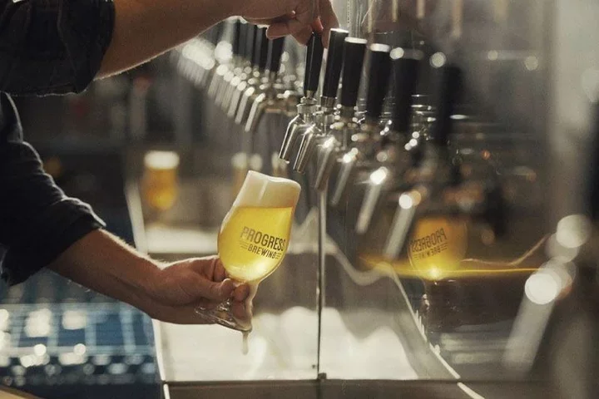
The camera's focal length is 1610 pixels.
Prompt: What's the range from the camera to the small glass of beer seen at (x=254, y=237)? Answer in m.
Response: around 1.635 m

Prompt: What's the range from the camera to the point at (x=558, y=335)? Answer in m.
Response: around 1.316 m

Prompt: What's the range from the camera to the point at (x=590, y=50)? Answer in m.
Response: around 1.244 m

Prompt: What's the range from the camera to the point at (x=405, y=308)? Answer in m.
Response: around 1.692 m

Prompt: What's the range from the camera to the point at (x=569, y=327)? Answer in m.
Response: around 1.294 m

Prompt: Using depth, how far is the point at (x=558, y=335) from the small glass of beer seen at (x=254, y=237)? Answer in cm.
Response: around 41.6 cm

